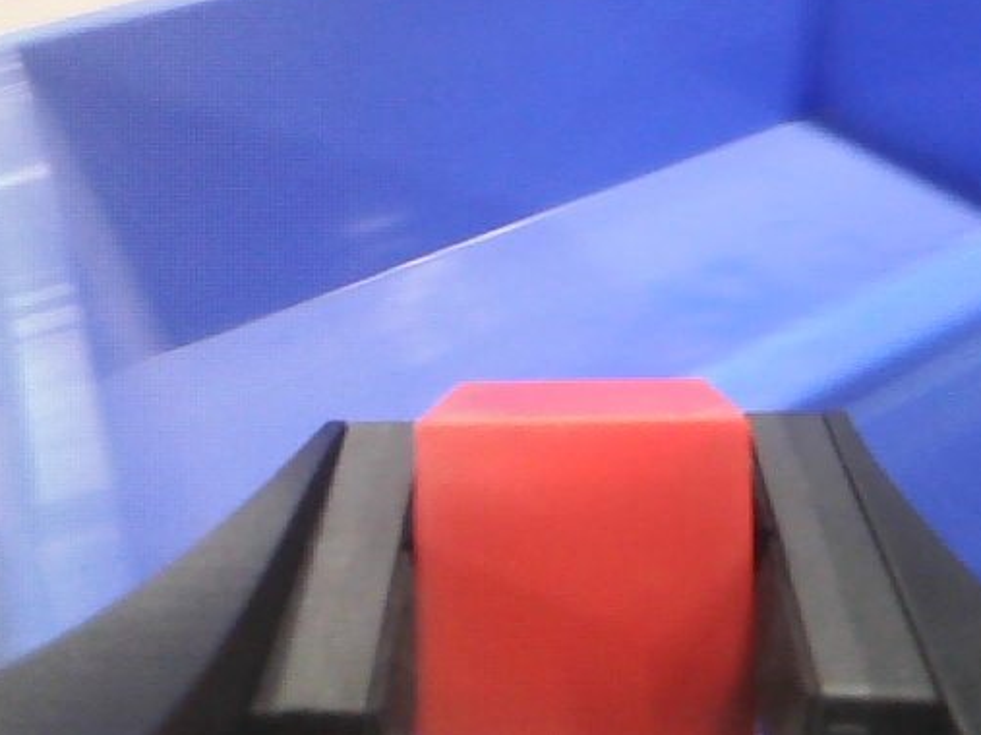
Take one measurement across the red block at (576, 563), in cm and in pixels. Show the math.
Real size ≈ 3.3 cm
Endpoints: (416, 563), (751, 563)
Apparent size = 751 - 416 = 335 px
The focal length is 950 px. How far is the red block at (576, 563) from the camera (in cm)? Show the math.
Distance = focal length * real size / apparent size = 950 * 3.3 / 335 = 9.4 cm
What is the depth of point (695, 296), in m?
0.471
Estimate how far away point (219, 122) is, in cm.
43.6
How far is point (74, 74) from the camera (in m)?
0.398
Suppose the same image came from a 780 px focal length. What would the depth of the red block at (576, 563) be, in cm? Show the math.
Distance = focal length * real size / apparent size = 780 * 3.3 / 335 = 7.7 cm
